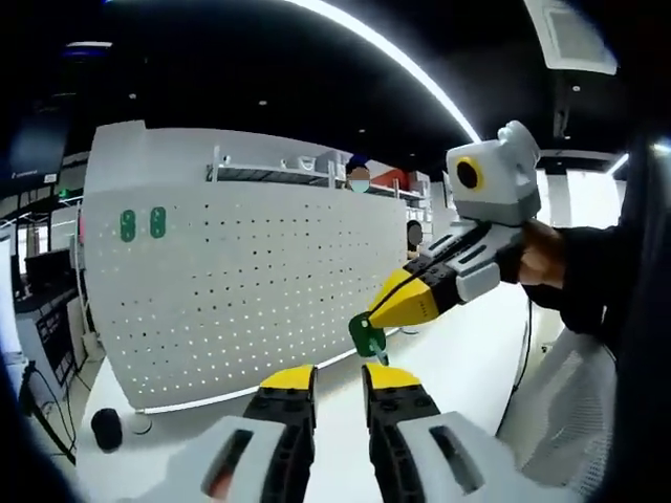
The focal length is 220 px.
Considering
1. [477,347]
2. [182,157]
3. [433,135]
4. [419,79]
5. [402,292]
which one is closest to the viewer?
[402,292]

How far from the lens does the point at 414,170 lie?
16.209 feet

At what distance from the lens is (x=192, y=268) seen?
278mm

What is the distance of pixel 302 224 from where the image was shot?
15.43 inches

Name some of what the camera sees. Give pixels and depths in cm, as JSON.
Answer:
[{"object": "white table", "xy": [461, 368], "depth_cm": 37.4}, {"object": "green hook assembly", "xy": [366, 335], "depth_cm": 15.7}, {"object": "white pegboard", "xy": [252, 283], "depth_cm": 34.2}]

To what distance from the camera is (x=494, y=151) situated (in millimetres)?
112

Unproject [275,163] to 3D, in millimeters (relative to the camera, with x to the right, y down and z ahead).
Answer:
(-900, -1385, 2891)

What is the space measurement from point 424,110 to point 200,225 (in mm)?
3492

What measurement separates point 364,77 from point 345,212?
8.160 ft

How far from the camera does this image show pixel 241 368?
1.087 ft

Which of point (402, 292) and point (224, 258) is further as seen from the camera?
point (224, 258)

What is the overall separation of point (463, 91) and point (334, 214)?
3.20 m

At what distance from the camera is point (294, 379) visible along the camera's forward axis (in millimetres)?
87

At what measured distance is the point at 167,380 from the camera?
9.55 inches

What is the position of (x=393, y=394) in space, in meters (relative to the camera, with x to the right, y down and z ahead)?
(0.021, 0.051, 0.071)

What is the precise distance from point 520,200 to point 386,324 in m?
0.13

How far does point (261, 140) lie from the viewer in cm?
272.5
